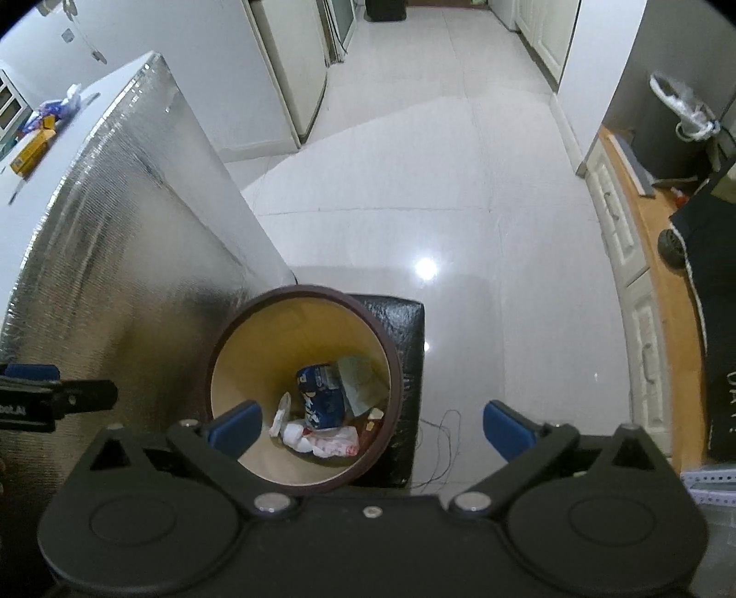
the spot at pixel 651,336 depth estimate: 67.2 cm
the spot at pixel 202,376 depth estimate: 51.8 cm
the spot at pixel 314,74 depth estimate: 116.6 cm
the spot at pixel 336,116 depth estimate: 124.3 cm
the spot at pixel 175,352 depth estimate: 44.5 cm
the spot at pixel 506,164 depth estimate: 107.2 cm
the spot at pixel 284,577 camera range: 3.7 cm
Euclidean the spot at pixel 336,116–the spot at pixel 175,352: 120.6 cm
